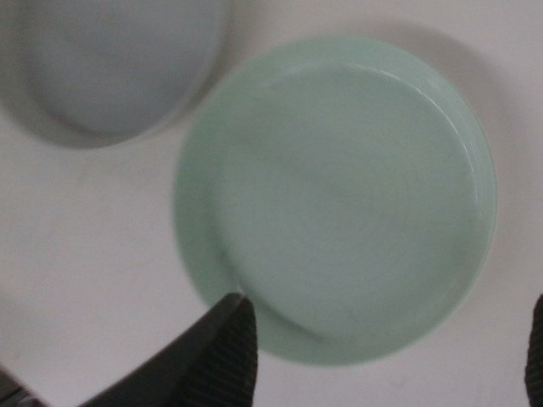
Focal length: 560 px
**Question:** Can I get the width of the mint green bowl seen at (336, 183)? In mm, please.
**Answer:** 181

